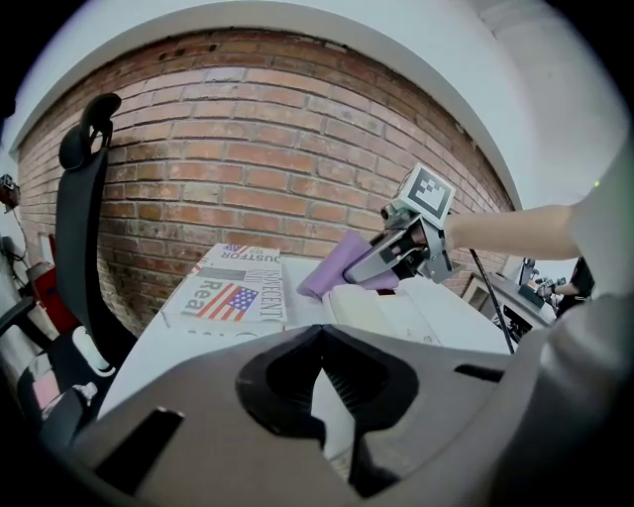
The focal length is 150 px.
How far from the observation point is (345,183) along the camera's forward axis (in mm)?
413

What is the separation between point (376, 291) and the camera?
224 mm

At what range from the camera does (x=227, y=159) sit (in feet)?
1.042

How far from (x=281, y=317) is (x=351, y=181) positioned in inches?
15.80

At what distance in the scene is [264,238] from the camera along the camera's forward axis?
1.372 feet

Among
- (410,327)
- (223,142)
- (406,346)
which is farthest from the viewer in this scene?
(223,142)

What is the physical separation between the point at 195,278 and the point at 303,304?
19.6 cm

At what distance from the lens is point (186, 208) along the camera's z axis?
0.332 m

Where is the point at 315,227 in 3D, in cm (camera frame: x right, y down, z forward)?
(-1.0, -7.5, 44.2)

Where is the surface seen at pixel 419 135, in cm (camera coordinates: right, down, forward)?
(36.2, -42.3, 39.6)

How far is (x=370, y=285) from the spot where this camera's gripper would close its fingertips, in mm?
119

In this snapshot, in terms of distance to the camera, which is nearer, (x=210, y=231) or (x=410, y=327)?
(x=410, y=327)

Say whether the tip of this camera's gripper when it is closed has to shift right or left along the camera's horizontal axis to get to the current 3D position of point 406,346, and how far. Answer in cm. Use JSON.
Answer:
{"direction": "right", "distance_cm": 3.9}

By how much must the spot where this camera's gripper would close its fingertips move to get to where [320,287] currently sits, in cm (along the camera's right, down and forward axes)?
(-0.6, -0.4, 9.6)

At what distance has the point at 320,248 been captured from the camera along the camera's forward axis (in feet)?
1.545

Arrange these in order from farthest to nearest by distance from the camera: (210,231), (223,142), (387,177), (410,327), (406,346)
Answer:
(387,177)
(210,231)
(223,142)
(410,327)
(406,346)

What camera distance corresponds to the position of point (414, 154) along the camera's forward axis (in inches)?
16.59

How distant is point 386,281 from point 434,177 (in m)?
0.159

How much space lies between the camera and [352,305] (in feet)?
0.544

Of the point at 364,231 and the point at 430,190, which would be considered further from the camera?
the point at 364,231

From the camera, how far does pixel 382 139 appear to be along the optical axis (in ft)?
1.254

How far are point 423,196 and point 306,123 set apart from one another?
363 millimetres

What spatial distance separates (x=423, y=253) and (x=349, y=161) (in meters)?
0.342

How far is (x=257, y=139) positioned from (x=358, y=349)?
0.460 meters

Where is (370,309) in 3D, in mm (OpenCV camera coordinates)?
(60, 66, 161)

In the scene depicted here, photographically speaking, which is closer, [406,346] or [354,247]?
[406,346]

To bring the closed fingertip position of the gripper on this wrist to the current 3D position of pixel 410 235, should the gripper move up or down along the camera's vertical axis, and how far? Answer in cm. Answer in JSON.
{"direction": "up", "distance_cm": 7.6}
